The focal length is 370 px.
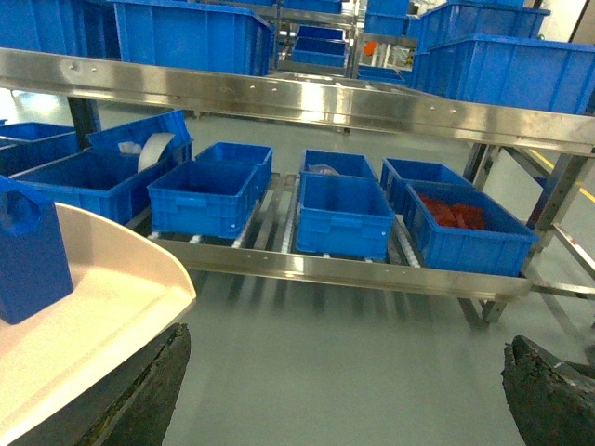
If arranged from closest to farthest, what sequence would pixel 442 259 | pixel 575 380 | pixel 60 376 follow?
pixel 575 380, pixel 60 376, pixel 442 259

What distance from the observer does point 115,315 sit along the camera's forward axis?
0.891 ft

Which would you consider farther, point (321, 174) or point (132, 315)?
point (321, 174)

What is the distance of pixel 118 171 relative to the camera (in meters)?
1.672

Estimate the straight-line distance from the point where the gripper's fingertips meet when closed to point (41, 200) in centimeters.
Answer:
24.2

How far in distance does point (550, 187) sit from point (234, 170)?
3.995 feet

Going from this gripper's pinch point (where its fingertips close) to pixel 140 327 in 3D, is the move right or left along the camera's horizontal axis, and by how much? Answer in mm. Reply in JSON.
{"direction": "left", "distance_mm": 124}

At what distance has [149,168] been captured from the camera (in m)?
1.504

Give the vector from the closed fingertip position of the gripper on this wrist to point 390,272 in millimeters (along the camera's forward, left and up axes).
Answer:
(1209, -293, -122)

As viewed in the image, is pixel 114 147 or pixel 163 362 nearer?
pixel 163 362

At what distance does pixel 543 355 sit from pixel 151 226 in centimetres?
147.9

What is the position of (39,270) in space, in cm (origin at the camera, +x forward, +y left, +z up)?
(25.9, 18.7, -2.8)

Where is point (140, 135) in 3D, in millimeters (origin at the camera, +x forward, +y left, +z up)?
(1703, 760, 447)

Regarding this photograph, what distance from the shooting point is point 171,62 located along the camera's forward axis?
3.172 feet

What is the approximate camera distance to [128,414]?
7.2 centimetres

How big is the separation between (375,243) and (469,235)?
31.5cm

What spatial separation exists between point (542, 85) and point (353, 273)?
2.595ft

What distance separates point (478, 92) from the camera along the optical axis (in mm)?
994

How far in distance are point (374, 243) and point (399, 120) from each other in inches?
18.52

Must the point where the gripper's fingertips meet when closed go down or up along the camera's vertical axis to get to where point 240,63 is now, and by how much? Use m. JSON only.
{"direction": "up", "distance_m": 0.466}

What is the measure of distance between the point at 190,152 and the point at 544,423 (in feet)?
7.100

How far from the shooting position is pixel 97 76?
973mm

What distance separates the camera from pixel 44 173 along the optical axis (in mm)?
1370

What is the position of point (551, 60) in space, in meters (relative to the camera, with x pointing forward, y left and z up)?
(0.962, -0.645, 0.449)

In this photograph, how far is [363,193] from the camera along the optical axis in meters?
1.670

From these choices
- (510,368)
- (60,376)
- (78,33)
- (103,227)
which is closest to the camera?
(510,368)

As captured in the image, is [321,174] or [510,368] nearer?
[510,368]
